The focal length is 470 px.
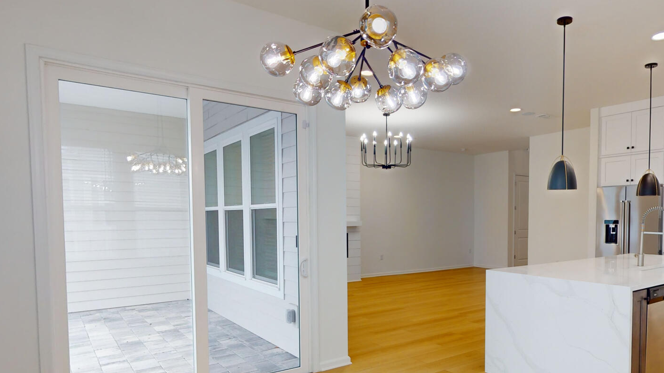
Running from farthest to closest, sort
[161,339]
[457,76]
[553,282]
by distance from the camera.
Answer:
[161,339], [553,282], [457,76]

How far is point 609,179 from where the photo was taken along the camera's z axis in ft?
19.1

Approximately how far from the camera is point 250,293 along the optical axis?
13.7 ft

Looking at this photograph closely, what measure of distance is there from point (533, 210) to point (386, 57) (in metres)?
4.82

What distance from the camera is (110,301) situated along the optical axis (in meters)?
3.38

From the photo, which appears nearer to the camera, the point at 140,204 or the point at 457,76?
the point at 457,76

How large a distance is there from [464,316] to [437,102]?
2.77 meters

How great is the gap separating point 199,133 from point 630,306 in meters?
3.04

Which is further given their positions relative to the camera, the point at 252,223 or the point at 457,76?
the point at 252,223

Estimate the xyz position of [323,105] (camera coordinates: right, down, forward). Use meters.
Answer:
(0.00, -0.63, 3.99)

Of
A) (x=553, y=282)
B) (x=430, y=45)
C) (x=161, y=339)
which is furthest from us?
(x=430, y=45)

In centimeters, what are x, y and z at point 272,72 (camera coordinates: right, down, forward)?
(-21, -47, 218)

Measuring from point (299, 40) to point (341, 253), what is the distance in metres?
1.73

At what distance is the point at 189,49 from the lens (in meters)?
3.49

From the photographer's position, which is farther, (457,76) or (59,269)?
(59,269)

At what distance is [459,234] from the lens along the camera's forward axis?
10596mm

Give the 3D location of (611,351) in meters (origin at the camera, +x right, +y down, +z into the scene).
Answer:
(1.79, 1.05, 2.61)

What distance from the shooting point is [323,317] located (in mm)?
3851

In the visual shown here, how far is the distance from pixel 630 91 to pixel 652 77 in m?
0.53

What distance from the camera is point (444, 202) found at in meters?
10.4

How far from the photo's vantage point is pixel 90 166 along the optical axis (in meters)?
3.28

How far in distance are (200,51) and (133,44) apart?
397 mm

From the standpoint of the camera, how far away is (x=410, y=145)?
6929 mm
